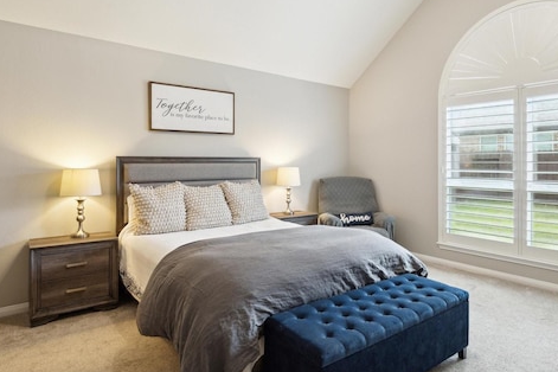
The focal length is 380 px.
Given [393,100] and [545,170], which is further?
[393,100]

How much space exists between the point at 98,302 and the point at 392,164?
3.60m

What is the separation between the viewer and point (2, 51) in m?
3.16

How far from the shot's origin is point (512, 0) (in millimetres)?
3576

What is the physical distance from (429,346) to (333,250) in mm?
778

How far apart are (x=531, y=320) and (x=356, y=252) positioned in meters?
1.60

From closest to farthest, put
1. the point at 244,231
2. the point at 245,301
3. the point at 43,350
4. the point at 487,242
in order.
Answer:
the point at 245,301, the point at 43,350, the point at 244,231, the point at 487,242

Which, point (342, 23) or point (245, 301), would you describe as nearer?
point (245, 301)

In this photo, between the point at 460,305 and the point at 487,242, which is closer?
the point at 460,305

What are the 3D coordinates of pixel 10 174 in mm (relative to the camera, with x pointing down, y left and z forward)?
(-102, 2158, 3247)

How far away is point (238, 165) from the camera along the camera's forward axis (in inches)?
173

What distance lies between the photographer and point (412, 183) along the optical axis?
4.67 m

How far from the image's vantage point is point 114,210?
371 cm

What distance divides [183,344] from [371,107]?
4.05m

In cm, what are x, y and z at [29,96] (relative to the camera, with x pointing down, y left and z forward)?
(-75, 206, 328)

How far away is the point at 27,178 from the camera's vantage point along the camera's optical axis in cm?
332

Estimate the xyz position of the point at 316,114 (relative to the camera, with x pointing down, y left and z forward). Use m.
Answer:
(-0.99, -0.53, 5.13)

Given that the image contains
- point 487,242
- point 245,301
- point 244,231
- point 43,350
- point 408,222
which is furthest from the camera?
point 408,222

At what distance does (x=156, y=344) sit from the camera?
274 centimetres

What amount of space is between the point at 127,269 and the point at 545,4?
4.48m

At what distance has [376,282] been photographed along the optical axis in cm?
247

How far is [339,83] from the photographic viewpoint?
208 inches

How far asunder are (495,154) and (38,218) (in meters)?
4.38
